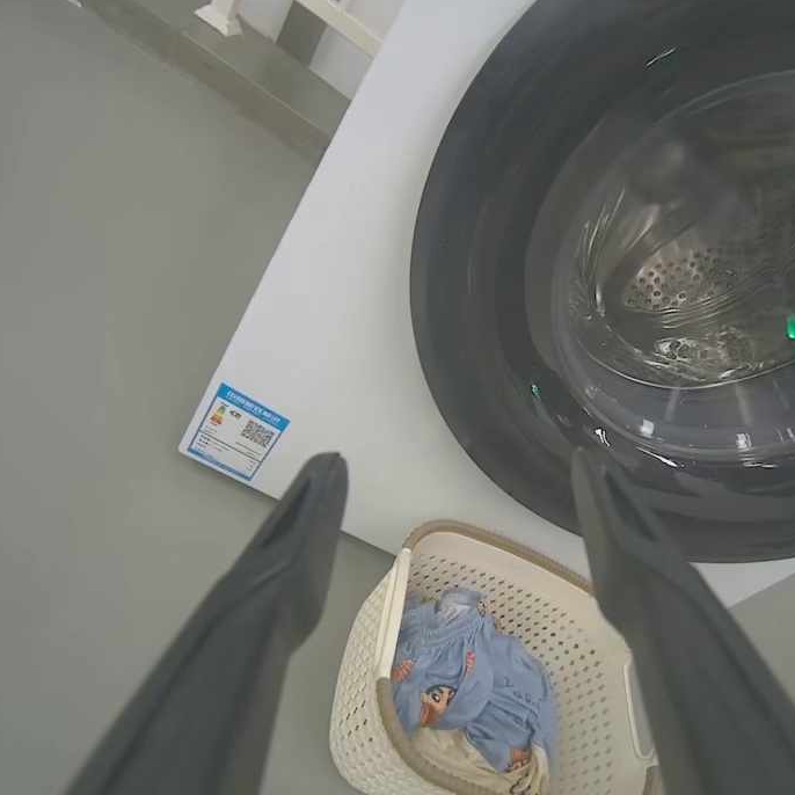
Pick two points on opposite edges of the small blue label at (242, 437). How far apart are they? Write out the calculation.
Actual size ~ 6.4 cm
Opposite edges: (204, 416), (268, 452)
Size in pixels = sqrt((268 - 204)**2 + (452 - 416)**2) = 73 px
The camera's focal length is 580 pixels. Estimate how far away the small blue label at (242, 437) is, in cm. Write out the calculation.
Depth = focal length * actual size / size in pixels = 580 * 6.4 / 73 = 50.8 cm
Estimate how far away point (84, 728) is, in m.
0.388
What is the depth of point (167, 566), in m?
0.491
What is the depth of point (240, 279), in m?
0.772
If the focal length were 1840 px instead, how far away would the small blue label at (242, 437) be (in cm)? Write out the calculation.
Depth = focal length * actual size / size in pixels = 1840 * 6.4 / 73 = 161.3 cm
